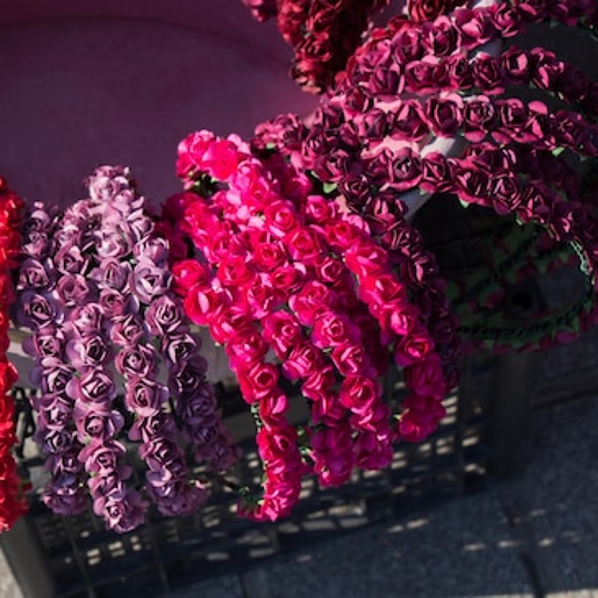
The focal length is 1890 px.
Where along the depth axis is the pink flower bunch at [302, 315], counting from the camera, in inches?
about 31.3 inches
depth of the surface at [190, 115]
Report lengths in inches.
about 44.7 inches
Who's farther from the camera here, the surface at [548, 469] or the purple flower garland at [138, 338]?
the surface at [548, 469]
